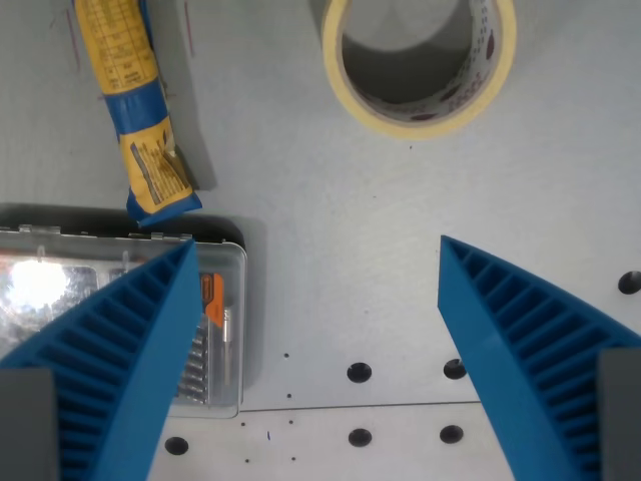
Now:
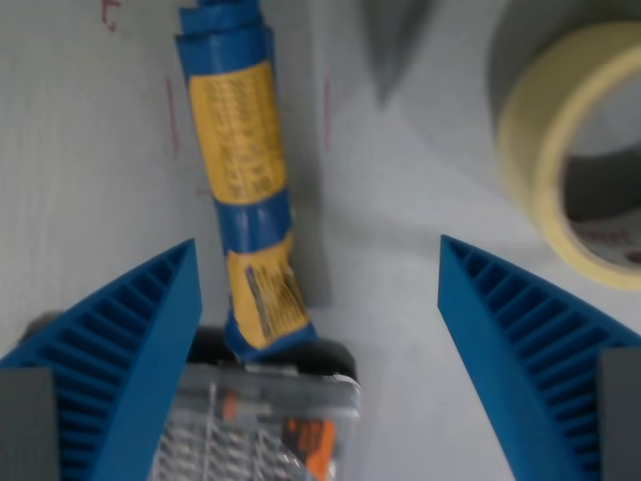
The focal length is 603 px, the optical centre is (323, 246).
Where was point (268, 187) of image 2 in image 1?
[139, 80]
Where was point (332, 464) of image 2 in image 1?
[226, 311]
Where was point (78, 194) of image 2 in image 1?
[10, 105]
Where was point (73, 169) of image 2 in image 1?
[5, 85]
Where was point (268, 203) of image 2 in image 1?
[141, 93]
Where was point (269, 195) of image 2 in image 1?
[141, 86]
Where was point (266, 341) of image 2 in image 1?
[157, 207]
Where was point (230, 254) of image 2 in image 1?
[120, 137]
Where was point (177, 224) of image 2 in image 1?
[87, 125]
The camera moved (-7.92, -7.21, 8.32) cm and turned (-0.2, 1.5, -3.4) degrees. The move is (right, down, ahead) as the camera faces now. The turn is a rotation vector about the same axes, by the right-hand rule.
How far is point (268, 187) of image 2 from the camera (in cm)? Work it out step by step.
Match in image 1: (139, 80)
Lens distortion: small
With the camera's turn undone = (139, 80) rotated by (0.2, -1.5, 3.4) degrees = (132, 65)
Disparity in x = 132 - 268 = -136 px
Pixels from centre = 132 - 323 = -191 px
Depth = (focal length · move right - pixels from centre · move ahead) / disparity = (603 · (-7.92) - (-191) · 8.32) / (-136) = (-4775.76 - (-1589.12)) / (-136) = -3186.64 / (-136) = 23.4 cm
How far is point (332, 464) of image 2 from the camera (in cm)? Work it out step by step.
Match in image 1: (226, 311)
Lens distortion: small
With the camera's turn undone = (226, 311) rotated by (0.2, -1.5, 3.4) degrees = (206, 303)
Disparity in y = 303 - 464 = -161 px
Pixels from centre = 303 - 246 = 57 px
Depth = (focal length · move down - pixels from centre · move ahead) / disparity = (603 · (-7.21) - 57 · 8.32) / (-161) = (-4347.63 - 474.24) / (-161) = -4821.87 / (-161) = 29.9 cm
